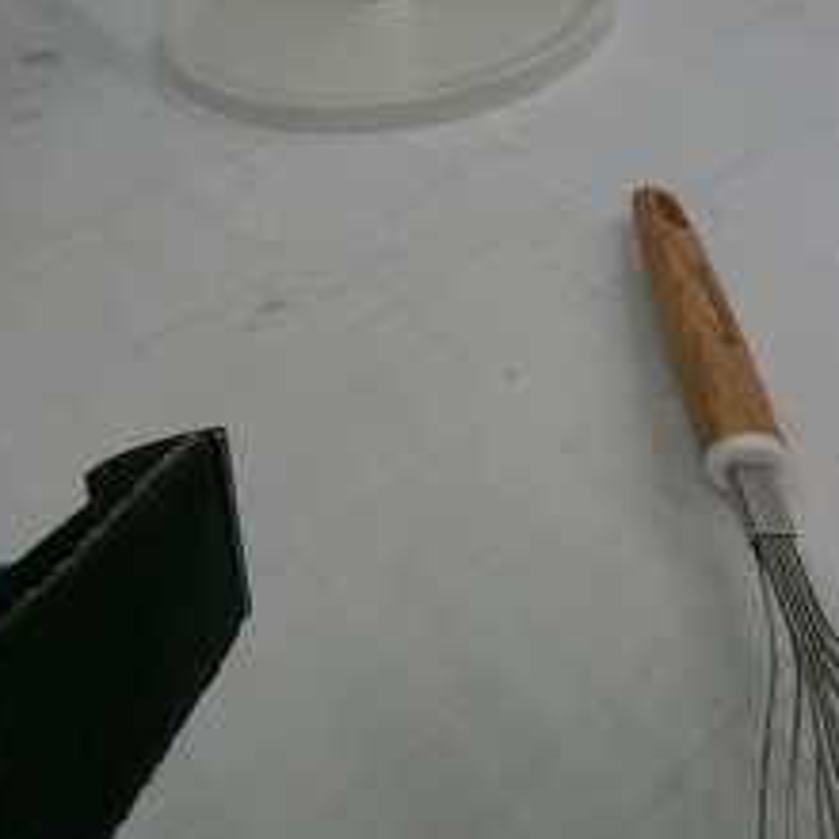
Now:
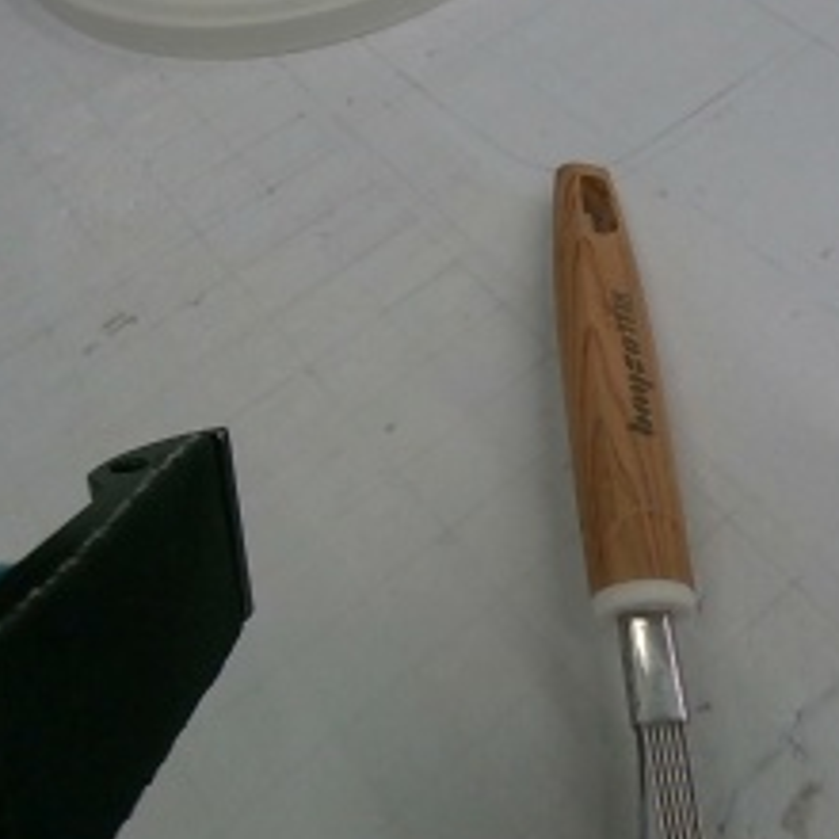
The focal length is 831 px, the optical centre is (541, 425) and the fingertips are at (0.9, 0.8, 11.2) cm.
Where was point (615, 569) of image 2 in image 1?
[723, 429]
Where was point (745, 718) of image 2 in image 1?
[834, 567]
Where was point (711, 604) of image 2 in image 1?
[794, 483]
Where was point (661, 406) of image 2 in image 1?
[741, 335]
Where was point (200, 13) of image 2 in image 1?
[330, 99]
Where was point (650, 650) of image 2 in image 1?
[758, 488]
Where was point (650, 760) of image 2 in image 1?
[769, 559]
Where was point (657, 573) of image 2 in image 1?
[758, 430]
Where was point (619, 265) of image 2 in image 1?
[695, 247]
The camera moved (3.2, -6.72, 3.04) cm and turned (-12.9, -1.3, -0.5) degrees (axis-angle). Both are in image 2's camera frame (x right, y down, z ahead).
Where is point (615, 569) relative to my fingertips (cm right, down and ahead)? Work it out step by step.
Same point in image 1: (723, 429)
Lens distortion: small
With the camera's turn undone = (723, 429) rotated by (12.9, 1.3, 0.5) degrees = (748, 240)
Parallax in y = 240 - 569 = -329 px
Pixels from centre = 240 - 425 = -185 px
Depth = (focal length * move down - pixels from centre * move ahead) / parallax = (831 * (-6.72) - (-185) * 3.04) / (-329) = (-5584.32 - (-562.4)) / (-329) = -5021.92 / (-329) = 15.3 cm
Right of the camera = (x - centre x) * depth / focal length = (615 - 541) * 15.3 / 831 = 1.4 cm
Down from the camera = (y - centre y) * depth / focal length = (569 - 425) * 15.3 / 831 = 2.7 cm
From the fingertips = (right, down, depth) - fingertips = (1.4, 2.7, 15.3) - (0.9, 0.8, 11.2) = (0.5, 1.9, 4.1) cm
Between the fingers? no
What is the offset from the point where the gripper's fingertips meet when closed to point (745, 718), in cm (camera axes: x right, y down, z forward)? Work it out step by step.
Same point in image 1: (834, 567)
Lens distortion: small
With the camera's turn undone = (834, 567) rotated by (12.9, 1.3, 0.5) degrees = (851, 381)
Parallax in y = 381 - 718 = -337 px
Pixels from centre = 381 - 425 = -44 px
Depth = (focal length * move down - pixels from centre * move ahead) / parallax = (831 * (-6.72) - (-44) * 3.04) / (-337) = (-5584.32 - (-133.76)) / (-337) = -5450.56 / (-337) = 16.2 cm
Right of the camera = (x - centre x) * depth / focal length = (745 - 541) * 16.2 / 831 = 4.0 cm
Down from the camera = (y - centre y) * depth / focal length = (718 - 425) * 16.2 / 831 = 5.7 cm
From the fingertips = (right, down, depth) - fingertips = (4.0, 5.7, 16.2) - (0.9, 0.8, 11.2) = (3.1, 4.9, 5.0) cm
Between the fingers? no
